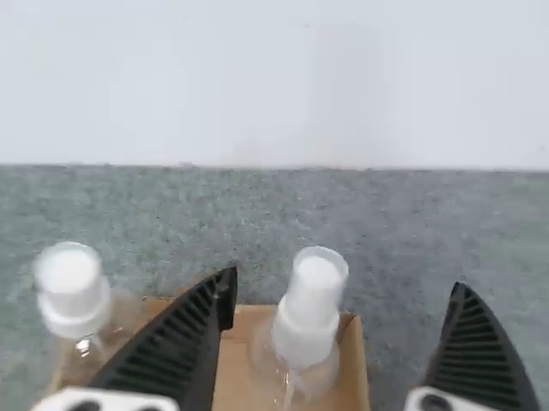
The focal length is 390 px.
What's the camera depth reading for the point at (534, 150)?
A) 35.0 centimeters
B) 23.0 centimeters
A) 35.0 centimeters
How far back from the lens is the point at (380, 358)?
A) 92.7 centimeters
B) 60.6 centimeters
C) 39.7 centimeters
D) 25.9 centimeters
D) 25.9 centimeters
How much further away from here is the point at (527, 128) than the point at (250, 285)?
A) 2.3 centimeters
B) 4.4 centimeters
B) 4.4 centimeters
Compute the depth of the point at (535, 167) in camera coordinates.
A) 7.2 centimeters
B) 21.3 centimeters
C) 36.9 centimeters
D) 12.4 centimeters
C) 36.9 centimeters
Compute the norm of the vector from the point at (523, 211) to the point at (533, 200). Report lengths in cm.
1.8 centimeters
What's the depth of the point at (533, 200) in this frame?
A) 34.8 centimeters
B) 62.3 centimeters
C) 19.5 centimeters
A) 34.8 centimeters
